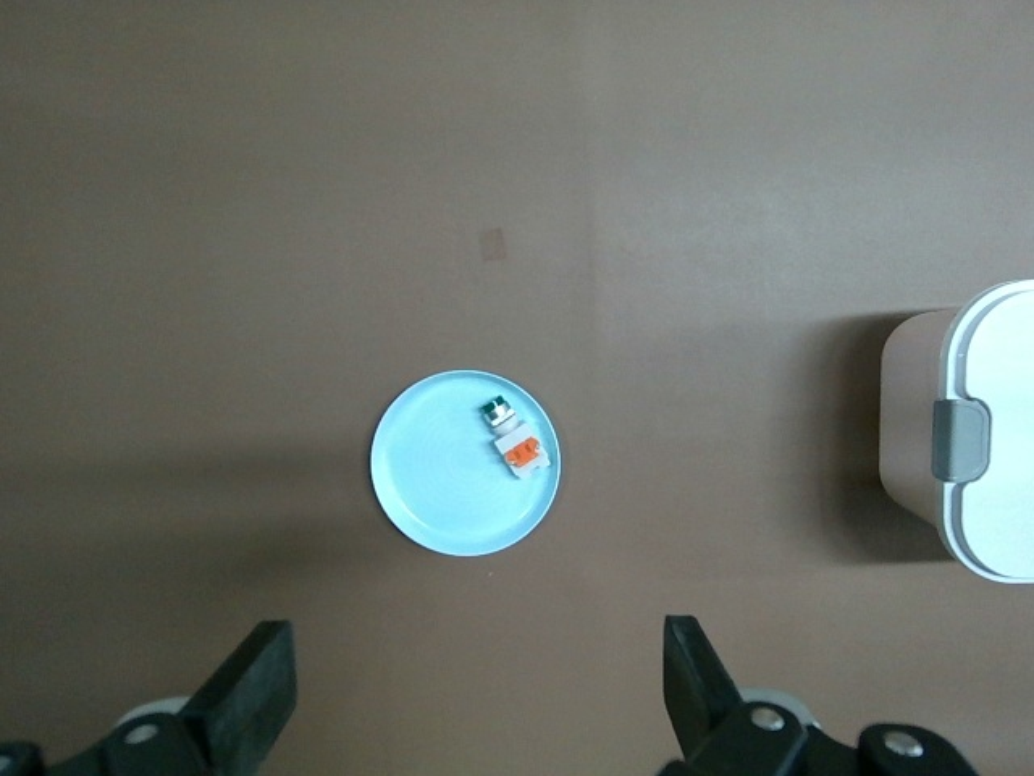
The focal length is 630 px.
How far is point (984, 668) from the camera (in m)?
0.66
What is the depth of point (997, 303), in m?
0.47
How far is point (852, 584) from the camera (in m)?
0.65
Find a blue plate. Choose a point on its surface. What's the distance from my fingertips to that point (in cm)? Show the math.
Where the fingertips would meet: pixel (483, 632), depth ≈ 16.4 cm
Blue plate: pixel (446, 485), depth ≈ 62.3 cm
Ahead = object depth − fingertip depth = 62.3 − 16.4 = 45.9 cm
Right of the fingertips ≈ -6.5 cm
Down from the fingertips ≈ 2.8 cm
Straight-line distance = √(ahead² + right² + down²) = √(45.9² + (-6.5)² + 2.8²) = 46.4 cm
